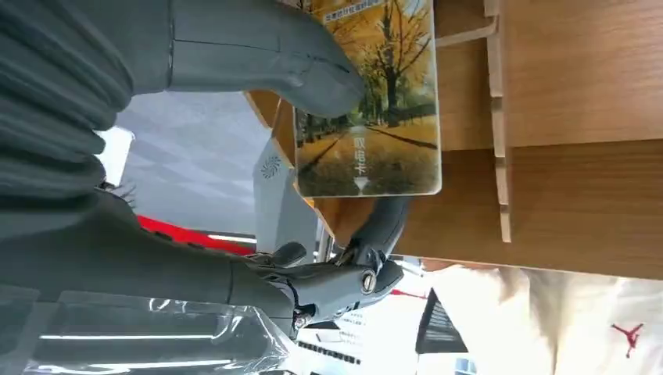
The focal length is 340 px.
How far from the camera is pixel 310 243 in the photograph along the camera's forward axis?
4.001 feet

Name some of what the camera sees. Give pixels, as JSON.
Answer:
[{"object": "card", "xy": [375, 117]}]
